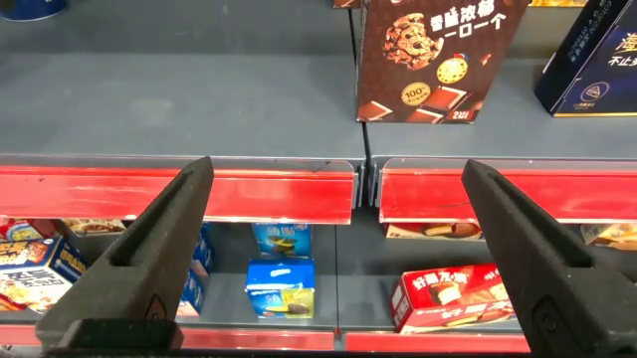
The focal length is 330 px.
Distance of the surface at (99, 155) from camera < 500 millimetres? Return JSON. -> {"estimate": true}
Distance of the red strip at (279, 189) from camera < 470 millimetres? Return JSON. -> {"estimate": true}
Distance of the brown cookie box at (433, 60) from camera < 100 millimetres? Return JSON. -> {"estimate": false}
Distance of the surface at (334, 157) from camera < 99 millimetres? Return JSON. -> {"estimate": false}
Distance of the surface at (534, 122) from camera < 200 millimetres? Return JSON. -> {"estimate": false}
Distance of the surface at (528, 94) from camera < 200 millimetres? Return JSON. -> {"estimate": false}
